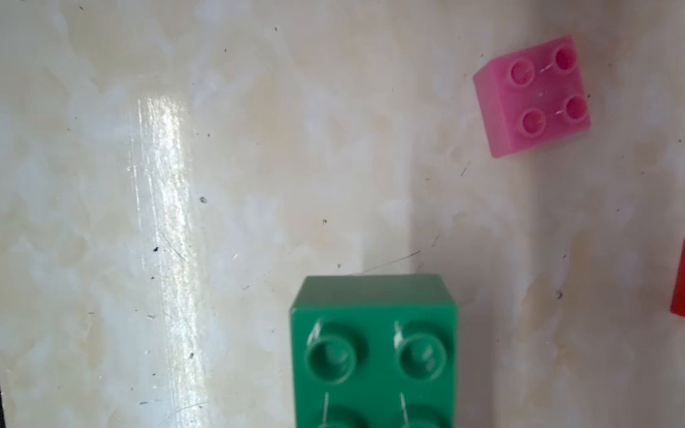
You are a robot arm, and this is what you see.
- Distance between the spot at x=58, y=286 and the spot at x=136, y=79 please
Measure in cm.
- Looks like 8.0 cm.
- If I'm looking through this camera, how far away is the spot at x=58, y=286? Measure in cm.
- I'd estimate 17.0 cm.
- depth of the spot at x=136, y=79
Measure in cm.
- 16.8 cm, roughly.
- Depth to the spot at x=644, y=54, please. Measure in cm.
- I'd say 16.5 cm.
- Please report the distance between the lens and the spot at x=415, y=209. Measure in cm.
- Roughly 16.7 cm.
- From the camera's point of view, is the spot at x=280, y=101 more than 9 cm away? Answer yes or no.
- Yes.
